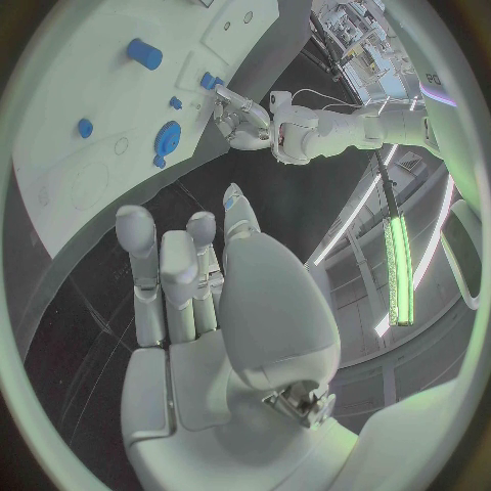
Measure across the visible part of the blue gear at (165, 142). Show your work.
Physical span ≈ 5.9 cm
Edges: (159, 155), (176, 121)
Apparent span = √((176 − 159)² + (155 − 121)²) = 38 px
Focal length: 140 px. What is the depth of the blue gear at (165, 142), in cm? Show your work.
Distance from the camera = focal length × physical span ÷ apparent span = 140 × 5.9 ÷ 38 = 21.7 cm
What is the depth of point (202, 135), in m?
0.338
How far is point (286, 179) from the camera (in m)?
1.054
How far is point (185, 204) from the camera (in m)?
0.859
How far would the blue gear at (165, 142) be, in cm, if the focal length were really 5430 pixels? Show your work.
Distance from the camera = focal length × physical span ÷ apparent span = 5430 × 5.9 ÷ 38 = 843.1 cm
